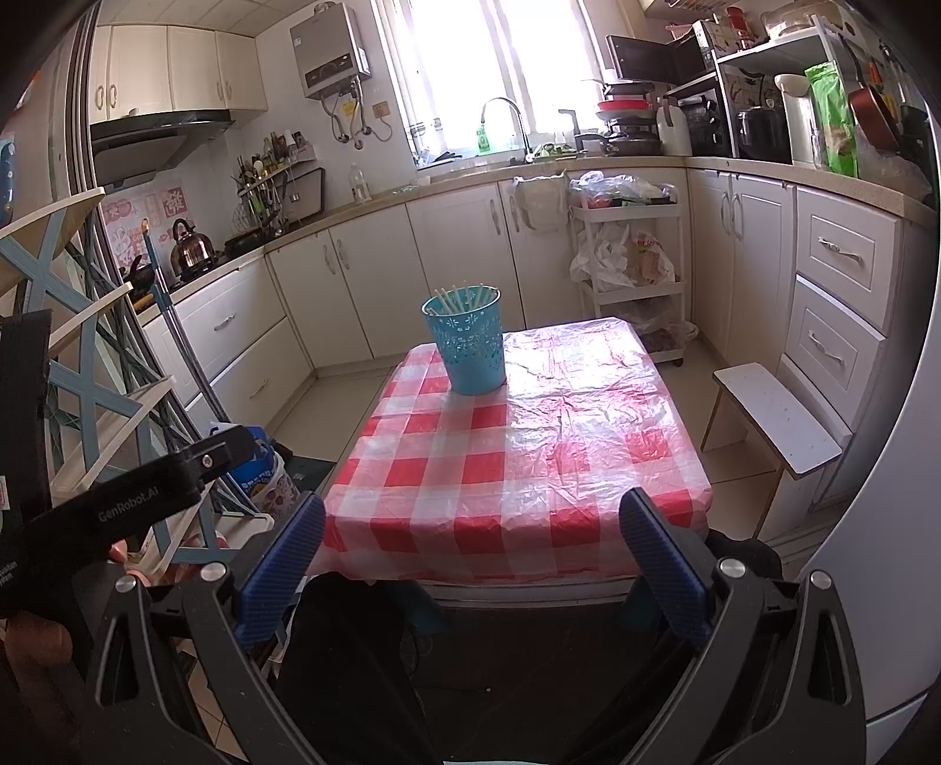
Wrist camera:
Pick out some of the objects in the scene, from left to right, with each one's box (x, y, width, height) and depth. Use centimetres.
silver kettle: [171, 218, 44, 63]; 123.0 cm
red checkered tablecloth: [309, 319, 403, 264]; 44.4 cm
blue plastic basket: [422, 286, 84, 109]; 57.1 cm
white towel: [513, 174, 55, 58]; 109.4 cm
white rolling cart: [570, 202, 119, 163]; 116.3 cm
red frying pan: [598, 97, 52, 15]; 105.2 cm

